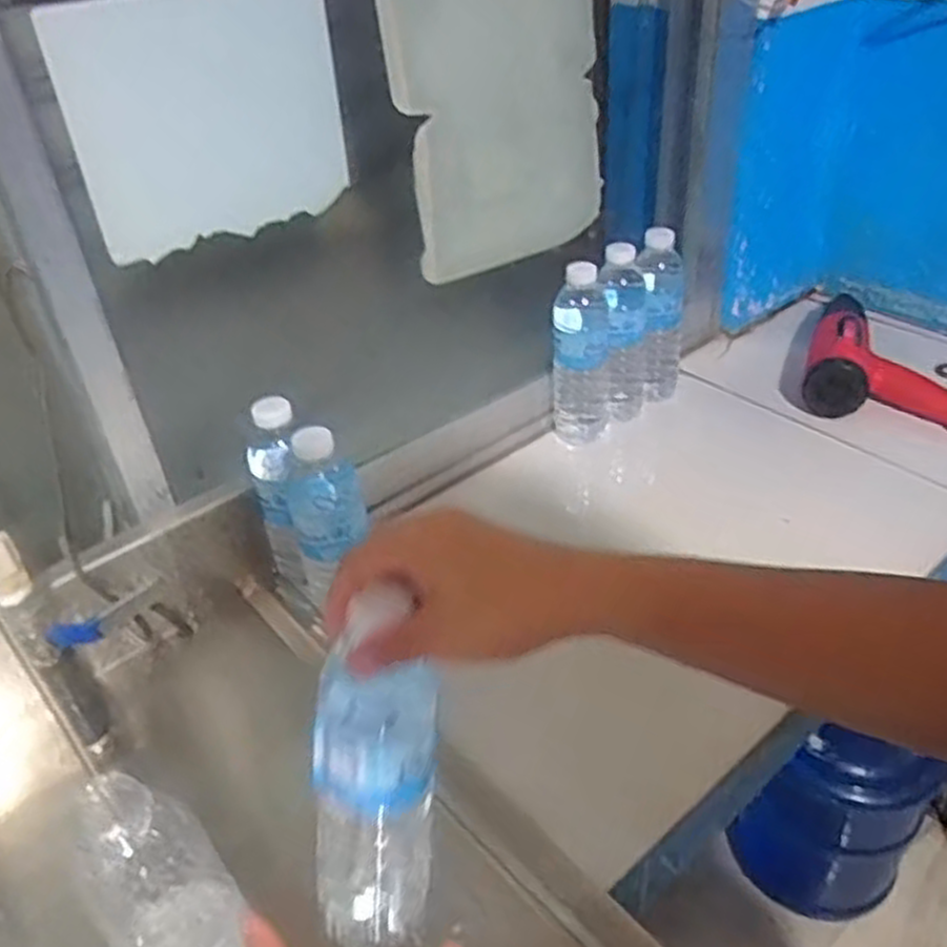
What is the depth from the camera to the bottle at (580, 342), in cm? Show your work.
Edges: (580, 260), (580, 445)
True size parallel to the image plane ≈ 20.7 cm
Size in pixels = 445 - 260 = 185 px
Focal length ≈ 830 px
Distance = focal length × true size / size in pixels = 830 × 20.7 / 185 = 92.9 cm
